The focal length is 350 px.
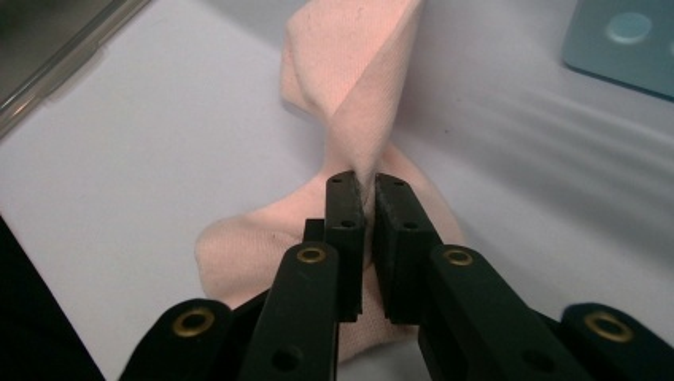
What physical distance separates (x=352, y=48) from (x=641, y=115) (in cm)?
8.9

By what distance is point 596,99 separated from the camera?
0.109 m

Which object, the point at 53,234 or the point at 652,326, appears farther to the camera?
the point at 53,234

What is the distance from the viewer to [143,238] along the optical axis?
14.0 centimetres

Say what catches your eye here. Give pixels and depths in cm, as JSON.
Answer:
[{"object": "white mat", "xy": [158, 143], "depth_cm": 15.6}, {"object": "pink sock", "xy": [350, 102], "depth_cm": 10.2}]

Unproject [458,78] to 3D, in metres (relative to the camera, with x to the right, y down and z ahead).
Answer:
(0.044, -0.041, 0.125)

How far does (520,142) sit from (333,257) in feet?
0.258

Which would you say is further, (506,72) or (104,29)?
(104,29)

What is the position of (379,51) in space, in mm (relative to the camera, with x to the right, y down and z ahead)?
(12, -40, 100)

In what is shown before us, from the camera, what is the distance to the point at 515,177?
0.352 ft

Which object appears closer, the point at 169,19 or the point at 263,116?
the point at 263,116

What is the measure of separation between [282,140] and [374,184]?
53 millimetres

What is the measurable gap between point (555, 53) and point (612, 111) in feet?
0.091

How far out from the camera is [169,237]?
0.136 metres

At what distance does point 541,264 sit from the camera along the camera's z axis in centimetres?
9.7

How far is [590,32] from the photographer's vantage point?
0.321ft

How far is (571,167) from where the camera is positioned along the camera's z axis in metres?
0.104

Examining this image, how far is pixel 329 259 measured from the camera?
6.9cm
